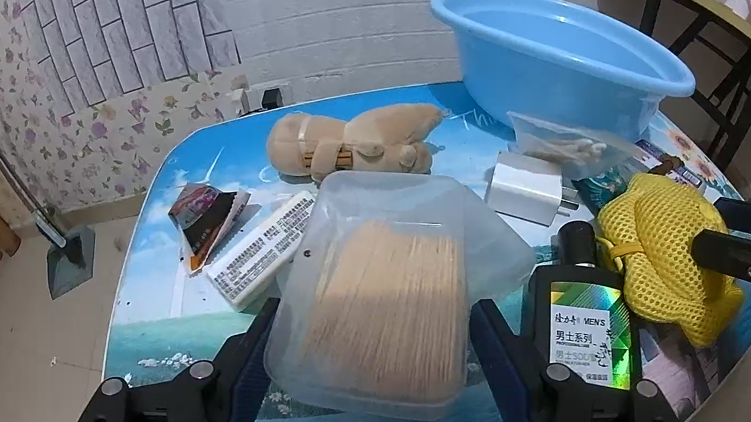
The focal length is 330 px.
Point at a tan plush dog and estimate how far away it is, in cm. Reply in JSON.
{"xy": [383, 139], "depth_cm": 19.6}
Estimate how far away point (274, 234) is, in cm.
14.4
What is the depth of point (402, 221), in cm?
13.6
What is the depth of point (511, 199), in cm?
19.0
